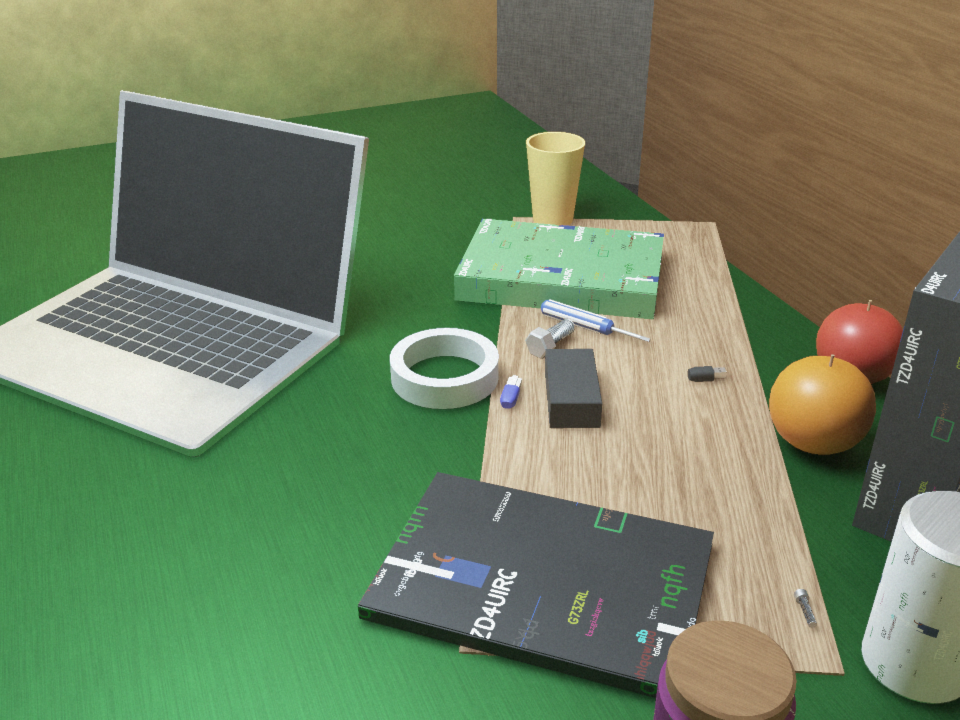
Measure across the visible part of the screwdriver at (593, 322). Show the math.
Actual span: about 11.7 cm
Edge pixels: (541, 305), (649, 340)
Apparent span = sqrt((649 - 541)^2 + (340 - 305)^2) = 114 px
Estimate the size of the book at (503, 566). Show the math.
Actual span: about 21.7 cm
Edge pixels: (398, 538), (696, 618)
Apparent span = sqrt((696 - 398)^2 + (618 - 538)^2) = 309 px
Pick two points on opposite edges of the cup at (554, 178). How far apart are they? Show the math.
Actual span: about 5.8 cm
Edge pixels: (529, 176), (578, 180)
Apparent span = sqrt((578 - 529)^2 + (180 - 176)^2) = 49 px
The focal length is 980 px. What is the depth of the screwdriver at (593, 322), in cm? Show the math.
Depth = focal length * actual span / apparent span = 980 * 11.7 / 114 = 100.6 cm
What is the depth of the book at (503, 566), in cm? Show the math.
Depth = focal length * actual span / apparent span = 980 * 21.7 / 309 = 68.8 cm
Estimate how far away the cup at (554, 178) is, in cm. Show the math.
Depth = focal length * actual span / apparent span = 980 * 5.8 / 49 = 116.0 cm
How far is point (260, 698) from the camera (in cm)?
61.5
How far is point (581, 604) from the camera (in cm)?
65.9
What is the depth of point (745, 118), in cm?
154.1
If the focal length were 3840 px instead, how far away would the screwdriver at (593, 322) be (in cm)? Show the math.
Depth = focal length * actual span / apparent span = 3840 * 11.7 / 114 = 394.1 cm
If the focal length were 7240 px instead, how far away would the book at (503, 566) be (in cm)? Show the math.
Depth = focal length * actual span / apparent span = 7240 * 21.7 / 309 = 508.4 cm
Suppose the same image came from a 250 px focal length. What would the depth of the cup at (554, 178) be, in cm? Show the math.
Depth = focal length * actual span / apparent span = 250 * 5.8 / 49 = 29.6 cm
